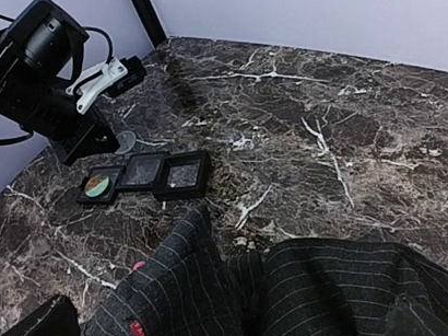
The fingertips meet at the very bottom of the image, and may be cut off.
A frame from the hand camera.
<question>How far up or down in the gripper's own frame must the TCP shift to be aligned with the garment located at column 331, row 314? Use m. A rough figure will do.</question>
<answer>Move the gripper 0.14 m down.</answer>
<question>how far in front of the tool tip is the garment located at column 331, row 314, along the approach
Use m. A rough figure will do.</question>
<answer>0.10 m along the approach axis.</answer>
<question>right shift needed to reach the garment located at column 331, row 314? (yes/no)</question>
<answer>Yes.</answer>
